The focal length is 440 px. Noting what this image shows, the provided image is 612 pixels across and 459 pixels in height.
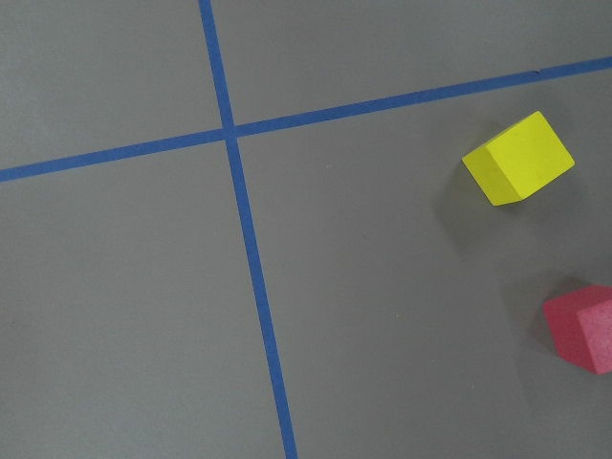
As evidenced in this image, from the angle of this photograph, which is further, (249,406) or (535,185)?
(249,406)

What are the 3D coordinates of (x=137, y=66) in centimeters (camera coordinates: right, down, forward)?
(-14.2, -13.9, 37.4)

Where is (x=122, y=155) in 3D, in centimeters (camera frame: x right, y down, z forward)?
(-15.4, -6.4, 37.4)

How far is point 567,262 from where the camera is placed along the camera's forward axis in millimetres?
381

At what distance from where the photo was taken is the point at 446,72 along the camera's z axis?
0.38m

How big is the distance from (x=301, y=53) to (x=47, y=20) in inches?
8.54

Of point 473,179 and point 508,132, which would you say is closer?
point 508,132

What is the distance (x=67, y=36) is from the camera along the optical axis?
37.3cm

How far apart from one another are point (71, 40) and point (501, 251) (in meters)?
0.41

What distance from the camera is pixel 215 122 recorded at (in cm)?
37.5

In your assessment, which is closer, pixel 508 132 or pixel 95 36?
pixel 508 132

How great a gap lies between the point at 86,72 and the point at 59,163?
3.18 inches

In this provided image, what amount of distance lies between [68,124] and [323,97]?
0.710 ft

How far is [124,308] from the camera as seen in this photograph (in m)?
0.37

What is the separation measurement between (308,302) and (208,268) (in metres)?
0.09

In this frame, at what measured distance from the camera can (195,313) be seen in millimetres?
374

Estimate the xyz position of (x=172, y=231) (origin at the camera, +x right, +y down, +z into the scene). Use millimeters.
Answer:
(-112, 0, 374)

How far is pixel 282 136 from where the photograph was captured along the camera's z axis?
0.38m

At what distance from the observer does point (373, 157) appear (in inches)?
14.88

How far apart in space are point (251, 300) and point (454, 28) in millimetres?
290

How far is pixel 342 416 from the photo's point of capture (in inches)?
14.79
